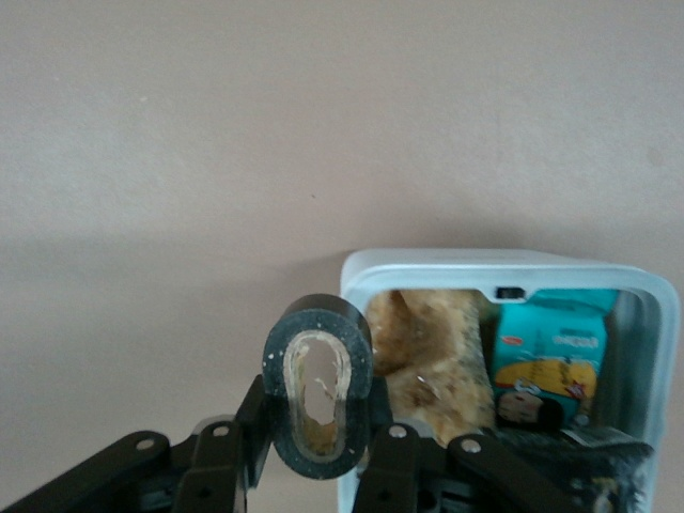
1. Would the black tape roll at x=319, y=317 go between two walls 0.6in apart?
No
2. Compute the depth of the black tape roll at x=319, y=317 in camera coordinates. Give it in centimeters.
13.7cm
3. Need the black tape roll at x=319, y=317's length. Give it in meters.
0.063m
